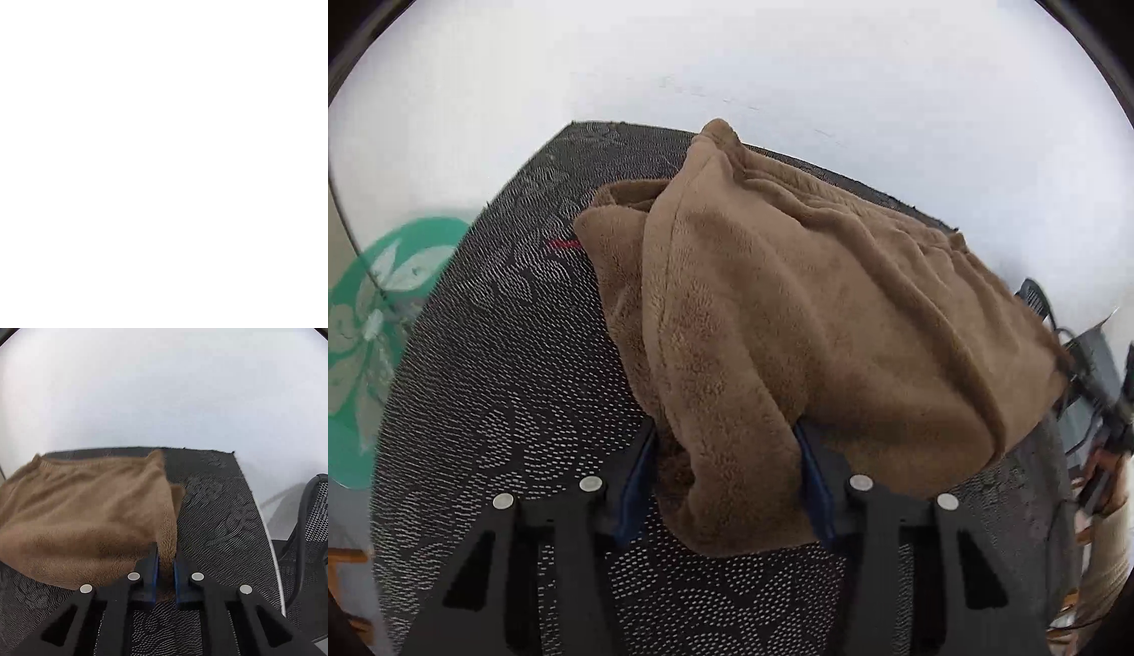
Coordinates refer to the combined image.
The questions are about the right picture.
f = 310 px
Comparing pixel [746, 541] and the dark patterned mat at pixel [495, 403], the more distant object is the dark patterned mat at pixel [495, 403].
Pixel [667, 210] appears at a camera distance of 13.3 centimeters.
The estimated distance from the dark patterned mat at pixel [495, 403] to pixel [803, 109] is 49.2 centimeters.
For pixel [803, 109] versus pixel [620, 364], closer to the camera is pixel [620, 364].
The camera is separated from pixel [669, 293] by 11.1 centimeters.
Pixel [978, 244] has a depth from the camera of 58.2 centimeters.
